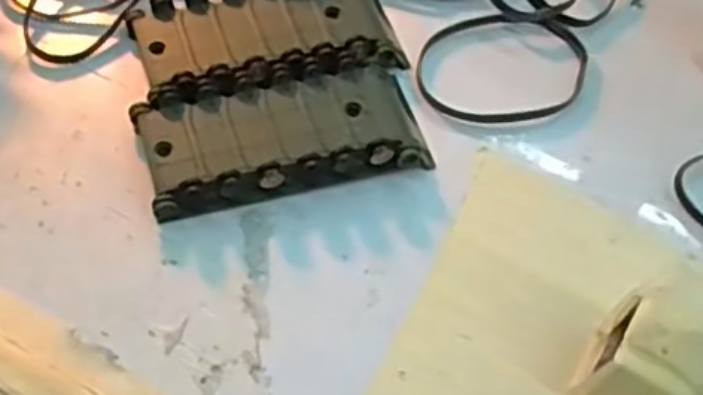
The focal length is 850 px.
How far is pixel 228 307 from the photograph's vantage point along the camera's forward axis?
0.849ft

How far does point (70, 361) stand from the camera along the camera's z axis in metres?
0.239

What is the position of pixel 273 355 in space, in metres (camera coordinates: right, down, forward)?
(-0.024, 0.048, 0.253)

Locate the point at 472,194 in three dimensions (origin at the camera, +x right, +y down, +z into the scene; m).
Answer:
(0.041, -0.001, 0.294)

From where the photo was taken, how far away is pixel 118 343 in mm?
247

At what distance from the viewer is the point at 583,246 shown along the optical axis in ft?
0.956

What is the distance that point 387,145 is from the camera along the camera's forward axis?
0.924 feet

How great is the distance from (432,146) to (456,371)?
83 millimetres

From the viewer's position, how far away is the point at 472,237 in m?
0.284

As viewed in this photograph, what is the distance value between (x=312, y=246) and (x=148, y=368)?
0.066m

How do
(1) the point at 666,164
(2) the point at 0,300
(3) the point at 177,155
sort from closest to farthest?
(2) the point at 0,300, (3) the point at 177,155, (1) the point at 666,164

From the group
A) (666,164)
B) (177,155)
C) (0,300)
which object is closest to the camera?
(0,300)

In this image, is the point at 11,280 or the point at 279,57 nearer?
the point at 11,280

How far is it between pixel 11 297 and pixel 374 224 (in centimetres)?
11.8

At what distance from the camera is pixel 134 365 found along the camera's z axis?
0.244m

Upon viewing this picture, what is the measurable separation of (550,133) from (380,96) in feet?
0.216

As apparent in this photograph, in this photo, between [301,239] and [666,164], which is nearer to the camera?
[301,239]

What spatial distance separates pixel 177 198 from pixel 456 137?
0.342ft

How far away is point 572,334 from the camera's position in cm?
27.0

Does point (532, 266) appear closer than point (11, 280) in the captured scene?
No

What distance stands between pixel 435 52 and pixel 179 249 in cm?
12.6

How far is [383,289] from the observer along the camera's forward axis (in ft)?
0.884

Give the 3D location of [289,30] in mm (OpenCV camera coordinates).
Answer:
(-23, -60, 306)
